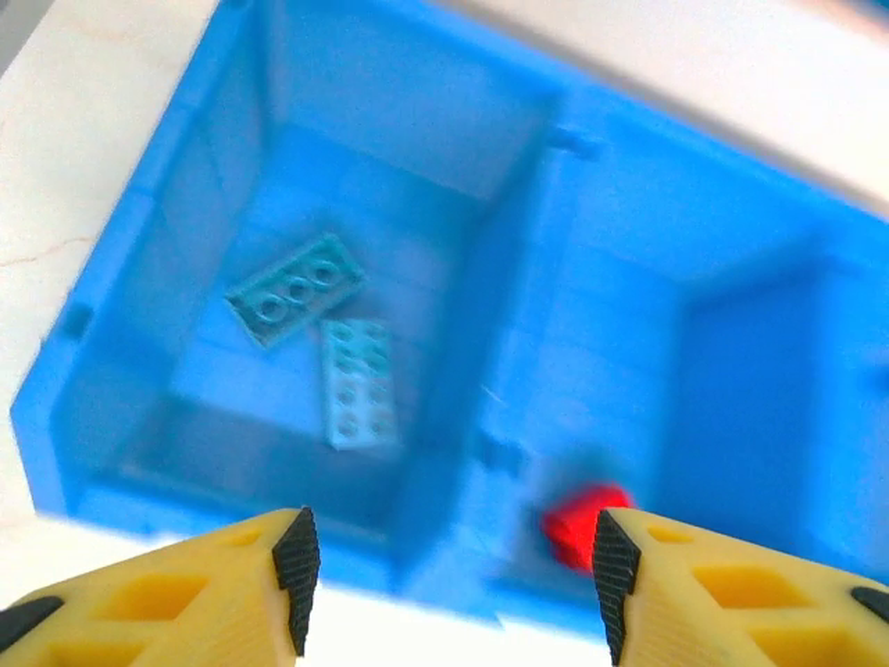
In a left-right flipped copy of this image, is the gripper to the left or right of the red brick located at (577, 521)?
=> right
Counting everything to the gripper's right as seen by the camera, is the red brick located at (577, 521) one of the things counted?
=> yes
